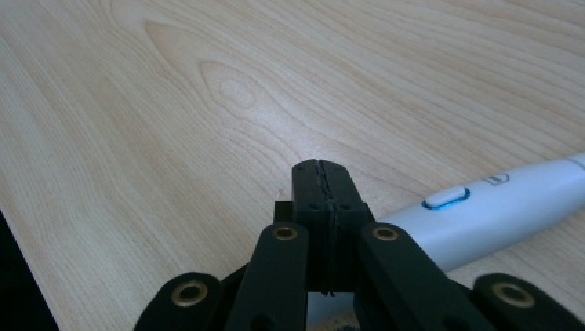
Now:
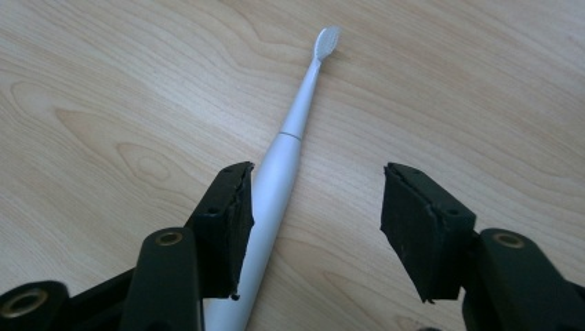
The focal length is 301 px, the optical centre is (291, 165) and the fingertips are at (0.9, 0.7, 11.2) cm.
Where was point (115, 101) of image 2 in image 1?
[209, 16]
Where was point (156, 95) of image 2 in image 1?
[257, 13]
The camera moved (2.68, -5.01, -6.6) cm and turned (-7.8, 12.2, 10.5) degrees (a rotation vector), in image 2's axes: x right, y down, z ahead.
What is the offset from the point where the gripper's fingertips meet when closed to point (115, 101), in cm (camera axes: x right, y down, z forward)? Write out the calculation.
In image 1: (209, 16)
Lens distortion: small
Corrected for the turn = (209, 16) rotated by (7.8, -12.2, -10.5) degrees = (88, -30)
Shift in y = -30 - 101 = -131 px
Pixels from centre = -30 - 165 = -195 px
Depth = (focal length × move down - pixels from centre × move ahead) / shift = (301 × (-5.01) - (-195) × (-6.6)) / (-131) = (-1508.01 - 1287) / (-131) = -2795.01 / (-131) = 21.3 cm
Right of the camera ≈ -12.6 cm
Down from the camera ≈ -4.6 cm
Offset = (right, down, depth) - fingertips = (-12.6, -4.6, 21.3) - (0.9, 0.7, 11.2) = (-13.5, -5.3, 10.1) cm
Between the fingers? no
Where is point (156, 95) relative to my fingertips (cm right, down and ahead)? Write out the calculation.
In image 1: (257, 13)
Lens distortion: small
Corrected for the turn = (257, 13) rotated by (7.8, -12.2, -10.5) degrees = (147, -38)
Shift in y = -38 - 95 = -133 px
Pixels from centre = -38 - 165 = -203 px
Depth = (focal length × move down - pixels from centre × move ahead) / shift = (301 × (-5.01) - (-203) × (-6.6)) / (-133) = (-1508.01 - 1339.8) / (-133) = -2847.81 / (-133) = 21.4 cm
Right of the camera = (x - centre x) × depth / focal length = (156 - 291) × 21.4 / 301 = -9.6 cm
Down from the camera = (y - centre y) × depth / focal length = (95 - 165) × 21.4 / 301 = -5.0 cm
Offset = (right, down, depth) - fingertips = (-9.6, -5.0, 21.4) - (0.9, 0.7, 11.2) = (-10.5, -5.7, 10.2) cm
Between the fingers? no
